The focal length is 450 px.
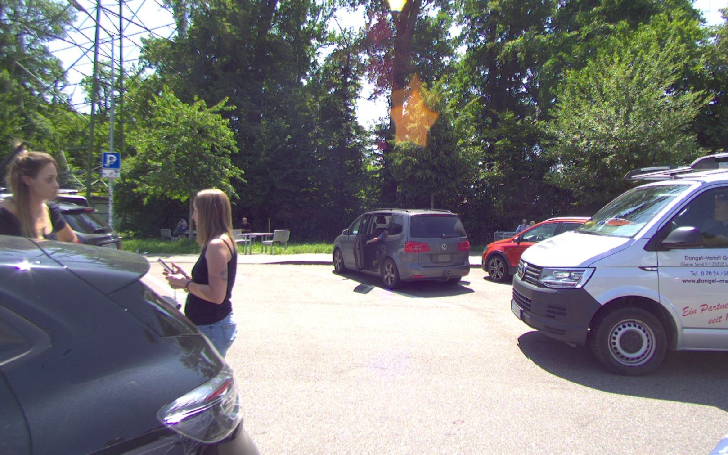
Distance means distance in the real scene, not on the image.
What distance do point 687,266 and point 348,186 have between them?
23.7 m

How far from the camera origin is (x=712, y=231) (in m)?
4.68

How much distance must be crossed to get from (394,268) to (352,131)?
1819 cm

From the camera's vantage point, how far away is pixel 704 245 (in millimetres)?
4060

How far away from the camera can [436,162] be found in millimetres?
17528

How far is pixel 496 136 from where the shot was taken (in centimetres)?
2983

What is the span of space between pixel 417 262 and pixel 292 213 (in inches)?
804

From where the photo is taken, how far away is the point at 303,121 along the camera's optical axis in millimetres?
30051

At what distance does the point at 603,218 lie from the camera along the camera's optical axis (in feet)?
18.9

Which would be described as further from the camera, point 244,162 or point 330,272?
point 244,162

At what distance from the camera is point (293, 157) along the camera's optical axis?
2772cm

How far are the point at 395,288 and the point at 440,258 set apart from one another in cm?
109

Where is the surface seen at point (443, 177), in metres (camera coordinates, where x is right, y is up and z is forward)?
(3.24, 1.93, 17.92)

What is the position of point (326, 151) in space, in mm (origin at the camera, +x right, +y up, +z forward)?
(-2380, 4624, 28308)

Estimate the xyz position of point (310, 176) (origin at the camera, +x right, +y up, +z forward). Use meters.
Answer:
(-3.13, 2.90, 26.40)

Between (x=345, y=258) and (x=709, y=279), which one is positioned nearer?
(x=709, y=279)

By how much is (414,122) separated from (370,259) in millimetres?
9994

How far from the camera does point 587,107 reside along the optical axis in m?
17.2

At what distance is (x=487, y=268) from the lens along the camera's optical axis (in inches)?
414

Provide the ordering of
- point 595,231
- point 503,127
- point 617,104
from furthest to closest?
1. point 503,127
2. point 617,104
3. point 595,231

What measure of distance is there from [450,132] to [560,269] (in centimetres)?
1368

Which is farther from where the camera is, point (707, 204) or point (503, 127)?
point (503, 127)

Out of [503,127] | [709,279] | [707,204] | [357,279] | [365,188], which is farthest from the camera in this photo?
[365,188]
